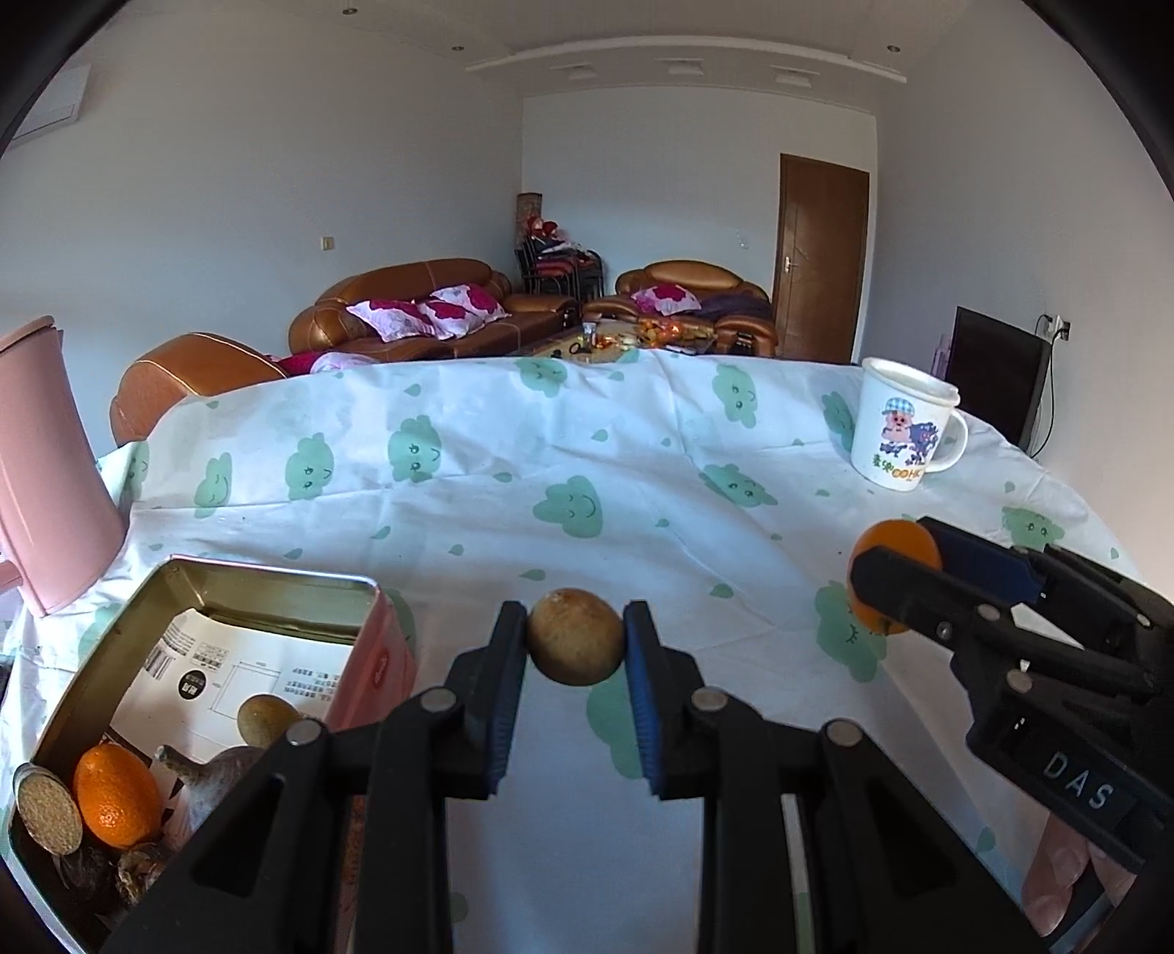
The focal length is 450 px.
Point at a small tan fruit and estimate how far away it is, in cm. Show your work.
Location: (572, 634)
Edge pixels: (575, 588), (575, 685)
Size in pixels = 685 − 588 = 97 px
Real size ≈ 2.5 cm
Distance from the camera = focal length × real size / size in pixels = 450 × 2.5 / 97 = 11.6 cm
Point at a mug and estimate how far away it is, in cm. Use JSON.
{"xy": [907, 409], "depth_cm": 28.1}
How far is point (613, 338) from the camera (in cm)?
208.7
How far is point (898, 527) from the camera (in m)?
0.122
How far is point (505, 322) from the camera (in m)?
2.853
